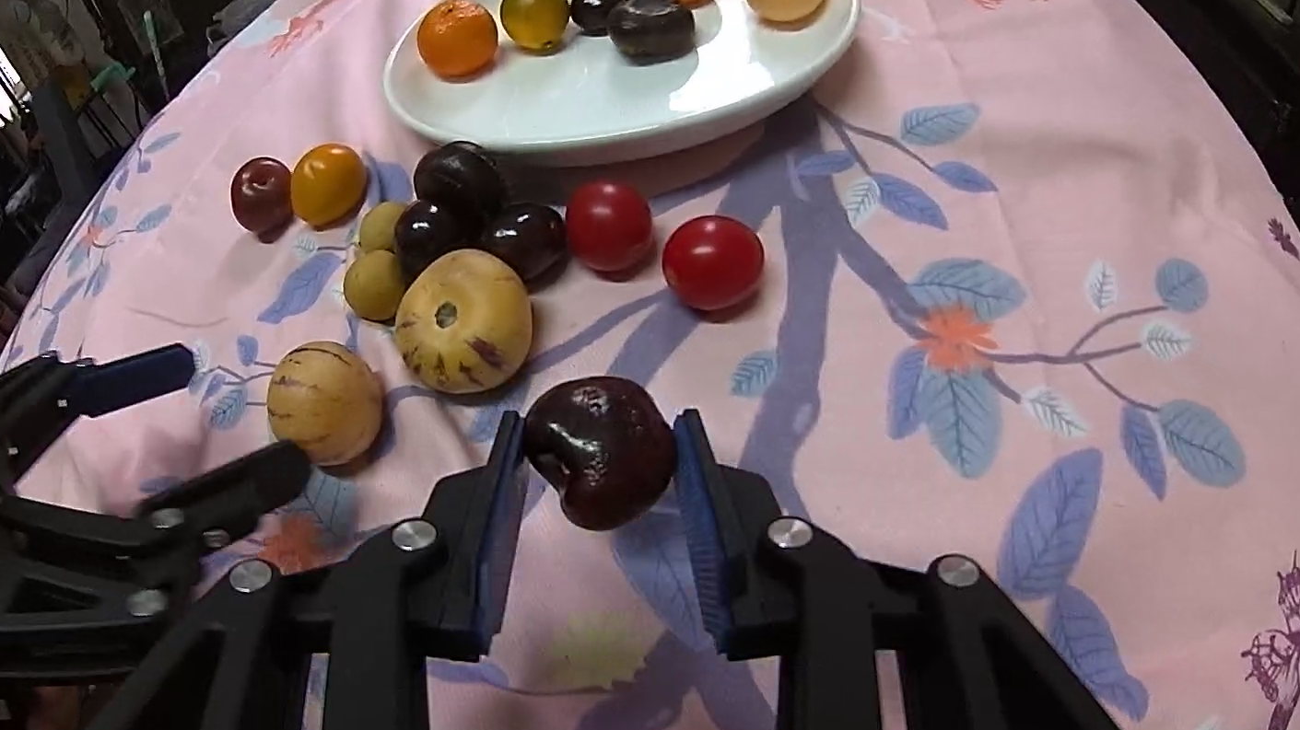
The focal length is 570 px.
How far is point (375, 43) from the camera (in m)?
0.391
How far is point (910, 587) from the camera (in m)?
0.067
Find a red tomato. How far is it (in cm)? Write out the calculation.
Location: (711, 259)
Endpoints: (662, 263), (763, 263)
Apparent size = 763 − 662 = 101 px
Actual size ≈ 3.1 cm
Depth = focal length × actual size / apparent size = 570 × 3.1 / 101 = 17.5 cm
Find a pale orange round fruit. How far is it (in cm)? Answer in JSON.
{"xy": [455, 34], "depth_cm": 28.1}
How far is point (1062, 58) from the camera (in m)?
0.212
